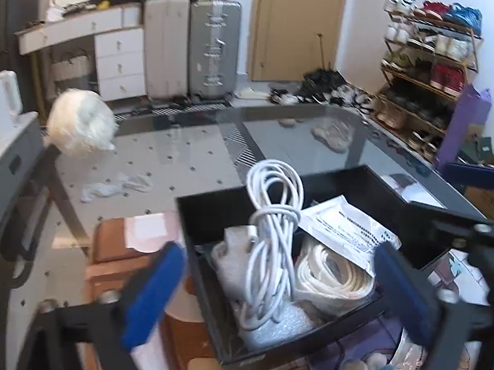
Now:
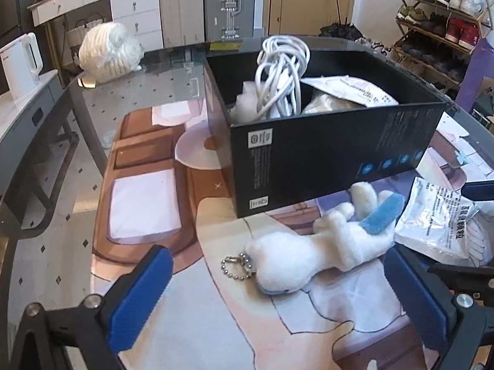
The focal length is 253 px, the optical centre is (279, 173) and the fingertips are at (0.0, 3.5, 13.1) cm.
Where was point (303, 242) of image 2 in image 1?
out of view
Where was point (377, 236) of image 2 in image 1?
out of view
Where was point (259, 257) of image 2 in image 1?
out of view
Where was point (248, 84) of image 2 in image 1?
[231, 234]
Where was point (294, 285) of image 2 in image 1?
out of view
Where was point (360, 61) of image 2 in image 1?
[357, 179]
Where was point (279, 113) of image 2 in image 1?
[272, 325]
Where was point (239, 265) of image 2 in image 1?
out of view
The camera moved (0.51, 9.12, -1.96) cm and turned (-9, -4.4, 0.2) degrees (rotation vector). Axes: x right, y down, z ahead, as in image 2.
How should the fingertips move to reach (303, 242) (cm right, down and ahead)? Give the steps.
Same point in image 1: out of view, so can't triangulate
Depth by eye ≈ 13.4 cm
Right of the camera = (x - centre x) × depth / focal length = (303 - 279) × 13.4 / 253 = 1.3 cm
Down from the camera = (y - centre y) × depth / focal length = (242 - 173) × 13.4 / 253 = 3.7 cm
From the fingertips = (right, down, depth) - fingertips = (1.3, 3.7, 13.4) - (0.0, 3.5, 13.1) = (1.3, 0.2, 0.3) cm
Is that point where the fingertips would close? yes
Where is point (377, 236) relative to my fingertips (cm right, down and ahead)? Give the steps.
Same point in image 1: out of view, so can't triangulate
Depth by eye ≈ 14.4 cm
Right of the camera ≈ 6.1 cm
Down from the camera ≈ 3.9 cm
From the fingertips = (right, down, depth) - fingertips = (6.1, 3.9, 14.4) - (0.0, 3.5, 13.1) = (6.1, 0.4, 1.3) cm
Is that point where the fingertips would close? no
